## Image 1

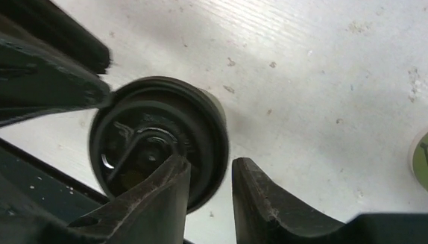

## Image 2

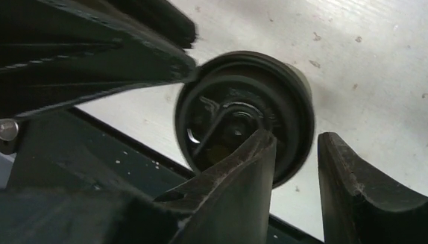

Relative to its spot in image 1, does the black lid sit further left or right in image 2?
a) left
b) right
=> b
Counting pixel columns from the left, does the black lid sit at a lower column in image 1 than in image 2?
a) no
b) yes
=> b
